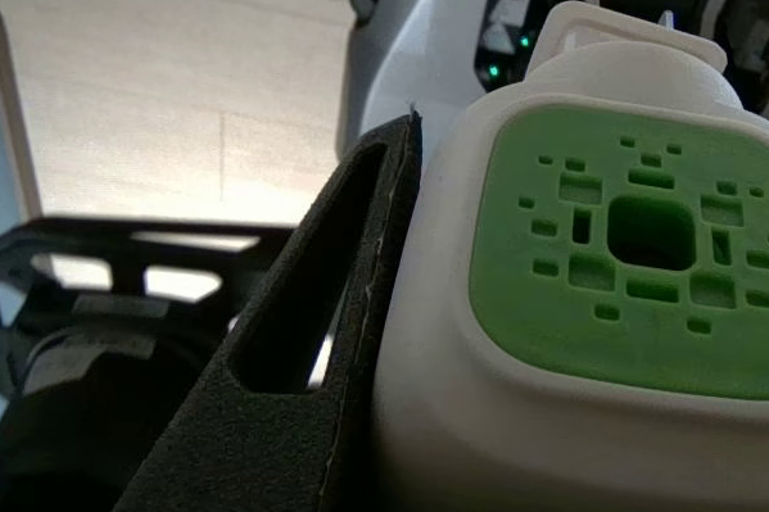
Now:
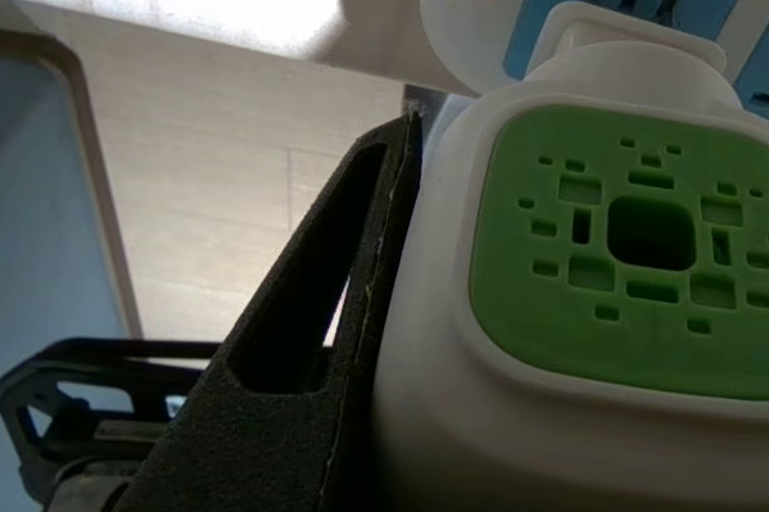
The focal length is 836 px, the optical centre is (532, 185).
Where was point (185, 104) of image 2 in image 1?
[116, 64]
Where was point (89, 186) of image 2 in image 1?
[10, 150]
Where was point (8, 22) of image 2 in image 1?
out of view
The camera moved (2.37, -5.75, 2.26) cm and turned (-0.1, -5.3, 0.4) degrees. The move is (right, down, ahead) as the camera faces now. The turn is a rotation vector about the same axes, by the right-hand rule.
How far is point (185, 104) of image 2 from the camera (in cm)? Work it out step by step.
Same point in image 1: (116, 64)
Lens distortion: small
With the camera's turn undone = (116, 64) rotated by (0.1, 5.3, -0.4) degrees = (208, 70)
Disparity in y = 70 - 104 = -34 px
Pixels from centre = 70 - 185 = -115 px
Depth = (focal length · move down - pixels from centre · move ahead) / disparity = (836 · (-5.75) - (-115) · 2.26) / (-34) = (-4807 - (-259.9)) / (-34) = -4547.1 / (-34) = 133.7 cm
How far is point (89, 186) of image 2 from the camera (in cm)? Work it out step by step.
Same point in image 1: (10, 150)
Lens distortion: too large to triangulate
Estimated depth ≈ 145.5 cm
